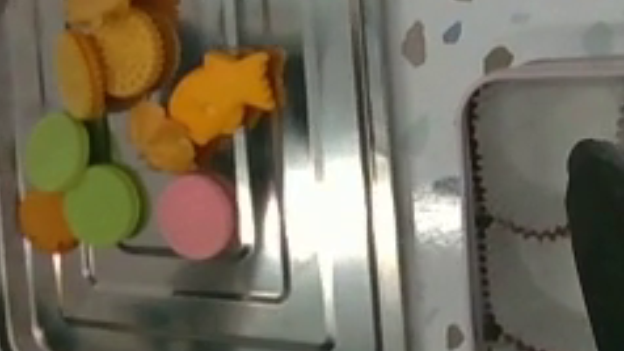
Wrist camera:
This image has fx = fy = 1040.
With y measured upward from the image's bottom edge, is the y of the orange fish-shaped cookie at (213, 100) greater than the y of the pink cookie at (195, 205)? yes
If I poke the pink cookie at (195, 205) on its right side, will it slide toward the centre of the photo? no
